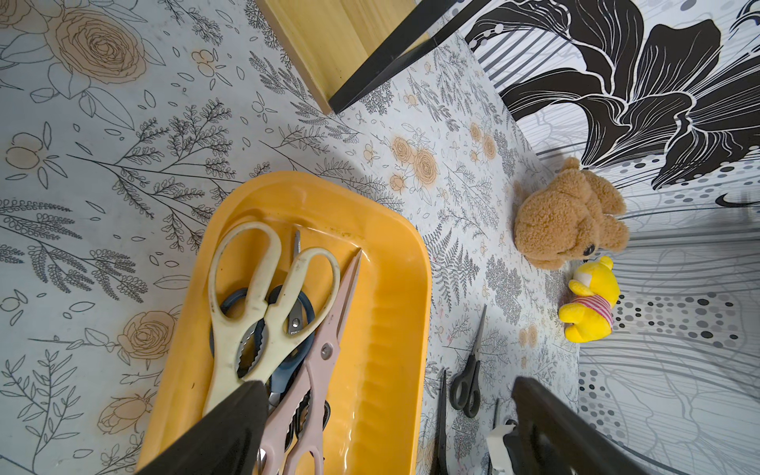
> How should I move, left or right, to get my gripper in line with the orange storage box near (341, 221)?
left
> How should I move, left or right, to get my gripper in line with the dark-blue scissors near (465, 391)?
right
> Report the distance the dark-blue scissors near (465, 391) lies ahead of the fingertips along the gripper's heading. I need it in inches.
about 6.2 inches
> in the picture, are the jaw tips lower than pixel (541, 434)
no
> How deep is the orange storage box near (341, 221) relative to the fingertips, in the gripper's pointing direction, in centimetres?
about 13.9 centimetres
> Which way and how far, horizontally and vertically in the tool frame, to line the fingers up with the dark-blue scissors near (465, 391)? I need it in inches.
right 4.0 inches / down 8.8 inches
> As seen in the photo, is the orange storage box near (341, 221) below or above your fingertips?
above
